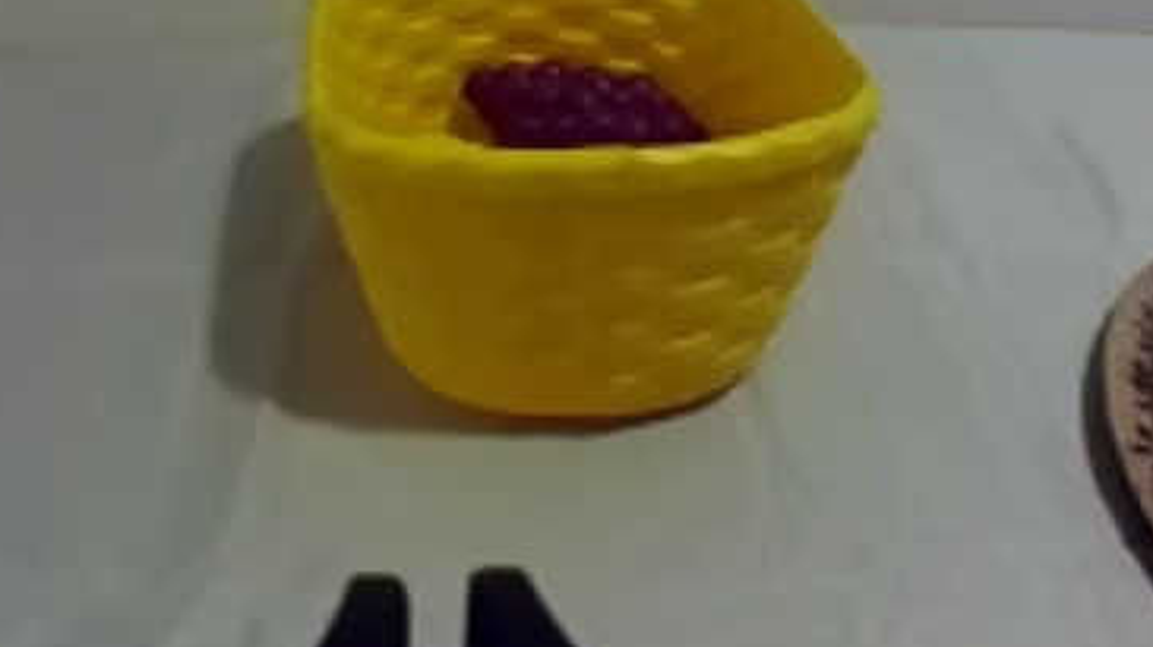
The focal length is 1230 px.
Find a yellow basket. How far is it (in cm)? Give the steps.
Pixel: (579, 276)
Edge pixels: (320, 162), (851, 162)
Apparent span = 851 - 320 = 531 px
Actual span: about 16.3 cm
Distance = focal length * actual span / apparent span = 1230 * 16.3 / 531 = 37.8 cm
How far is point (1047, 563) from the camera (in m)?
0.341
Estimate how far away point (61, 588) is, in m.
0.379
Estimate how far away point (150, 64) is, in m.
0.685
